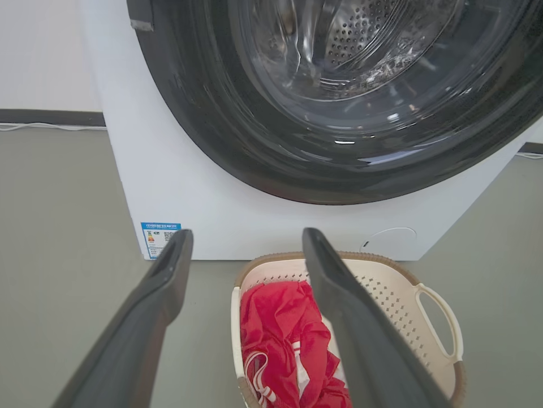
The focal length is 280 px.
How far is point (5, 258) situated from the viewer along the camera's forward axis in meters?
0.495

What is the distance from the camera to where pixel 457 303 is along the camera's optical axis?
678mm

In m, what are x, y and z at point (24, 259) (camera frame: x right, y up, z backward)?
(-0.488, -0.109, -0.500)

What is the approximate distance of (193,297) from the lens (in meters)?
0.512

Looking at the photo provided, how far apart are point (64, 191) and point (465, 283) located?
1035mm

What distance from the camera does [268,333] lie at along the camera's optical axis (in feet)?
1.359

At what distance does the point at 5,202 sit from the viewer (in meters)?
0.584

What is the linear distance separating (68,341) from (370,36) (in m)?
0.657

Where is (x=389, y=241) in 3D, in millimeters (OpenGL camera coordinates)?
(259, -84, -627)

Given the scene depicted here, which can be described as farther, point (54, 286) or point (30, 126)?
point (30, 126)

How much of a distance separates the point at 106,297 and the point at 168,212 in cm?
21.6

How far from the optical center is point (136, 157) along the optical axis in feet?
1.186

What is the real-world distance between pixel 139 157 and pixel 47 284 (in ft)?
1.128

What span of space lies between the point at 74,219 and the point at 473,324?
3.104 ft

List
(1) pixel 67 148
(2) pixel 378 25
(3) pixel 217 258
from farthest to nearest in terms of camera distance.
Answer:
(1) pixel 67 148
(3) pixel 217 258
(2) pixel 378 25

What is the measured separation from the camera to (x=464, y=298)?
0.696m

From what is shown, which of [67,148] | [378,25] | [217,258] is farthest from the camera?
[67,148]

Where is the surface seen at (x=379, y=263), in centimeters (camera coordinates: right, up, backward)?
(19.5, -10.9, -51.5)

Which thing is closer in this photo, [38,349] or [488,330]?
[38,349]

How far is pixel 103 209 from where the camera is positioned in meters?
0.636

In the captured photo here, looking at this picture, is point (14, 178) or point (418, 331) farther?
point (14, 178)

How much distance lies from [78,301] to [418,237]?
2.295ft

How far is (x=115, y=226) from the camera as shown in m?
0.608
